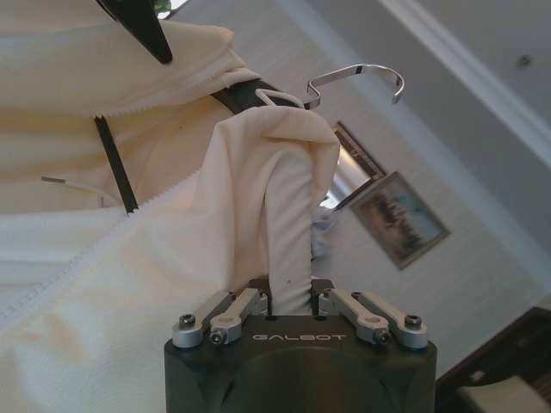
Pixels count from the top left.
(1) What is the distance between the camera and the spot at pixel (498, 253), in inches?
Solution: Roughly 111.5 inches
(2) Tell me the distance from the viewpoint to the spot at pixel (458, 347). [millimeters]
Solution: Roughly 2790 millimeters
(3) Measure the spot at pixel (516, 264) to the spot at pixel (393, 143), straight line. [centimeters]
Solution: Roughly 145.0 centimeters
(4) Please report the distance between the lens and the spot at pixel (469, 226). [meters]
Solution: Roughly 2.891 meters
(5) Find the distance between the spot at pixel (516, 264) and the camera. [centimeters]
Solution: Roughly 280.4 centimeters
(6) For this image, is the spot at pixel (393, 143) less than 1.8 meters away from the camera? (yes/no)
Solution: No
